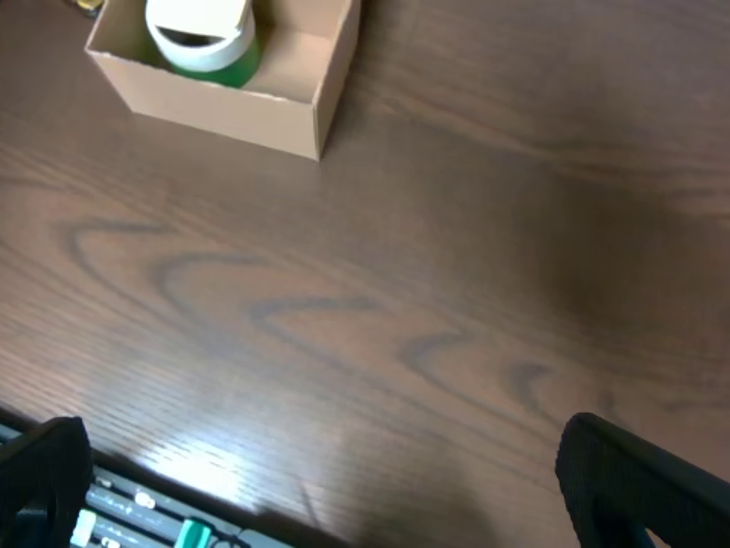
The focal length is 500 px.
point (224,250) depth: 17 inches
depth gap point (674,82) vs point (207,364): 3 inches
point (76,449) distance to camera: 3 inches
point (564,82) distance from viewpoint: 20 inches
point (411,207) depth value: 18 inches
